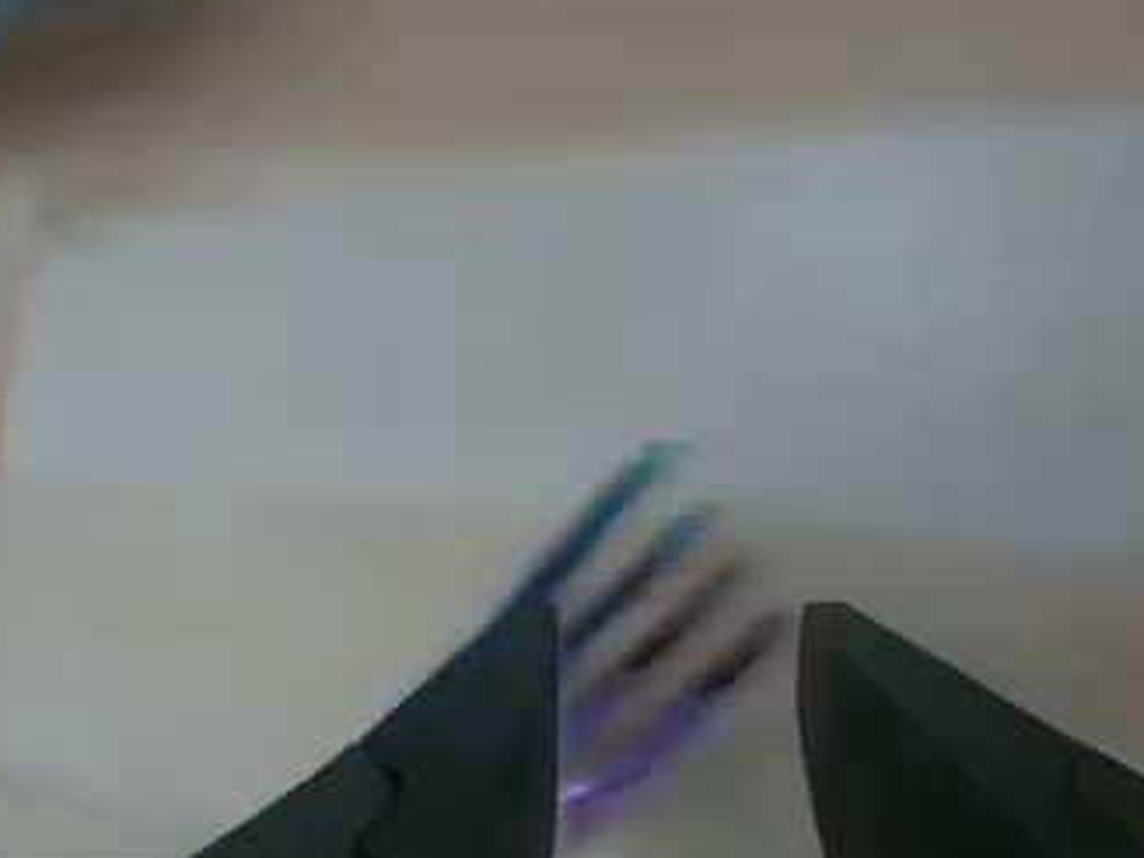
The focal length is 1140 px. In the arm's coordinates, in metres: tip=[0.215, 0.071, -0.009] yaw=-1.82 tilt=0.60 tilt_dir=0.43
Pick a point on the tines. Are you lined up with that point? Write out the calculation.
Tines: pixel (645, 590)
Where the gripper would land if lowered vertically: (741, 631)
Offset right in the picture ≈ -0.012 m
Offset up in the picture ≈ 0.005 m
Picture right, in the arm's axes = (cos(yaw), sin(yaw)) = (cos(-1.82), sin(-1.82)) = (-0.247, -0.969)
Picture up, in the arm's axes = (-sin(yaw), cos(yaw)) = (0.969, -0.247)
Move = offset right · picture right + offset up · picture up = -0.012 · (-0.247, -0.969) + 0.005 · (0.969, -0.247) = (0.008, 0.010) m
Goal = tip + move = (0.215, 0.071) + (0.008, 0.010) = (0.223, 0.081) m
Length of the move = √(0.008² + 0.010²) = 0.013 m
Lined up (within 0.02 m)? 0.013 < 0.02, so yes
